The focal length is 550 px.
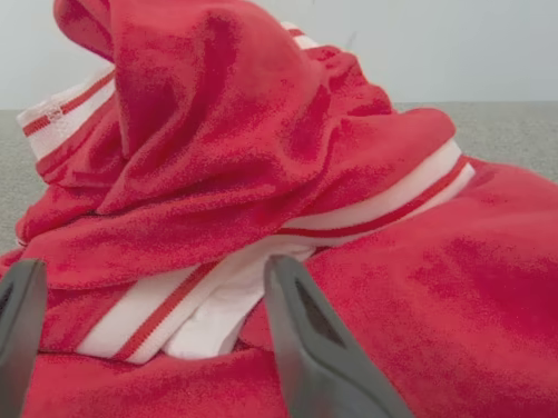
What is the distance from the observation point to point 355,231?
0.506ft

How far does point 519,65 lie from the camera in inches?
19.83

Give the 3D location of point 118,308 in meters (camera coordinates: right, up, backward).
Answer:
(-0.044, -0.028, -0.147)

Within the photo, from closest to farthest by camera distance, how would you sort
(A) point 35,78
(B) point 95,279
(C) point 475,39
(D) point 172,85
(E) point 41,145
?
(D) point 172,85
(B) point 95,279
(E) point 41,145
(C) point 475,39
(A) point 35,78

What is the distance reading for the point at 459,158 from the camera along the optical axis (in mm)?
184

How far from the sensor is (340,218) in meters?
0.153

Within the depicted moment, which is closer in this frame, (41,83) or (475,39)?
(475,39)

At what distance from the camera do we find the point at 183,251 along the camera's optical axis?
14.3 centimetres

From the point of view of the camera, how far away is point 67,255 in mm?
152

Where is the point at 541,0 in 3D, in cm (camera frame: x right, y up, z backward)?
(20.2, 16.1, -47.9)

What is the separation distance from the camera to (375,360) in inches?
4.87

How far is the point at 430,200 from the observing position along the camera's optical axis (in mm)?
166

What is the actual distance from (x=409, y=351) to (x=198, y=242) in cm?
5.7

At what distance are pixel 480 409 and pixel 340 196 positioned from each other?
0.201 ft

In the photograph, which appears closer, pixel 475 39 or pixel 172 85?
pixel 172 85

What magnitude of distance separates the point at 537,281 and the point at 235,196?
0.221ft

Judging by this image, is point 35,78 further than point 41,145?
Yes

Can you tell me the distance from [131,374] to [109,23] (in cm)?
8.8

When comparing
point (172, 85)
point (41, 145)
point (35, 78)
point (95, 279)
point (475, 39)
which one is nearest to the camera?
point (172, 85)

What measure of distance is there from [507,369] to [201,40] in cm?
9.6

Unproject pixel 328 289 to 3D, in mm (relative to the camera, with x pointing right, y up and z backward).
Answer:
(12, -20, -138)

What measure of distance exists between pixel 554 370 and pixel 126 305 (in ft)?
0.333

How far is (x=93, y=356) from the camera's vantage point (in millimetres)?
150
